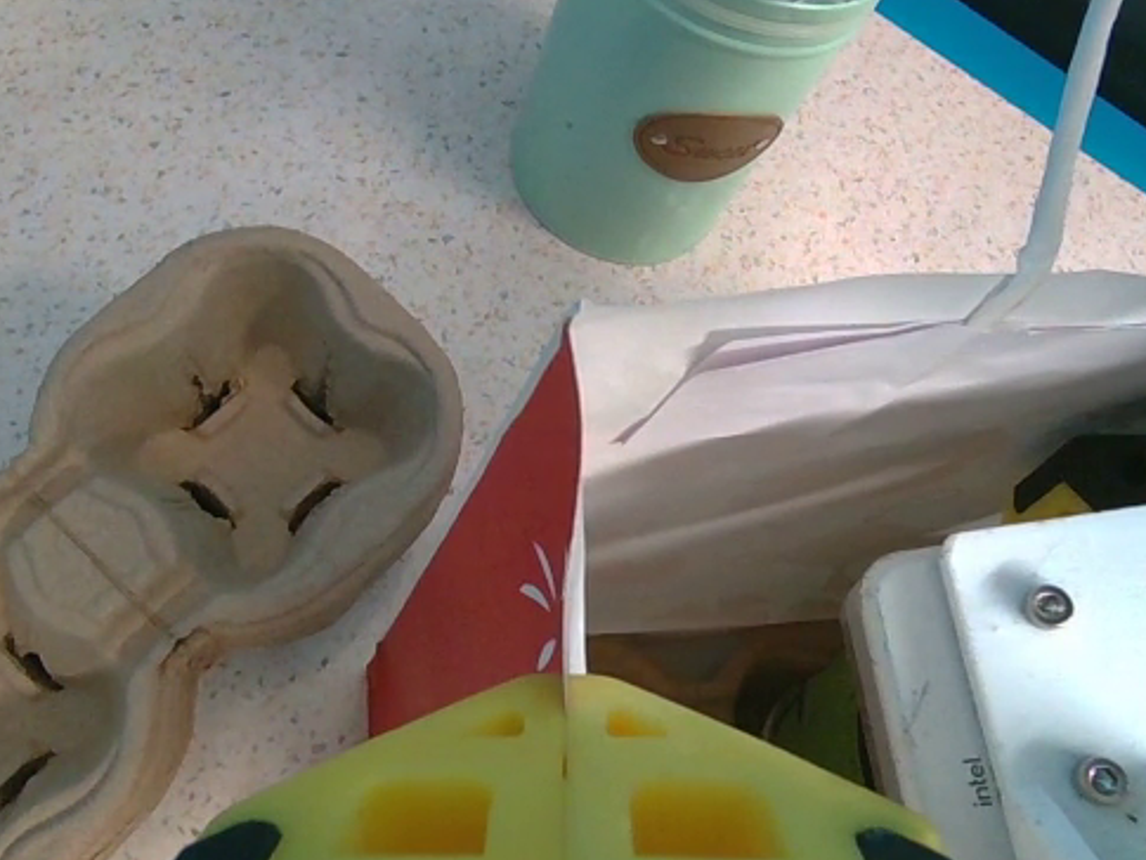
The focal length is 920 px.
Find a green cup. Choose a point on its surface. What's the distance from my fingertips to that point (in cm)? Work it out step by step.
Where the fingertips would meet: at (565, 726), depth ≈ 9.3 cm
Green cup: at (672, 76), depth ≈ 31.6 cm
Forward = object depth − fingertip depth = 31.6 − 9.3 = 22.3 cm
Right of the fingertips ≈ 4.0 cm
Down from the fingertips ≈ -14.1 cm
Distance = √(forward² + right² + down²) = √(22.3² + 4.0² + (-14.1)²) = 26.7 cm
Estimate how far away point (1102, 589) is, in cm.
11.0
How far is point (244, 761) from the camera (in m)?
0.304
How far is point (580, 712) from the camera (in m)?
0.080
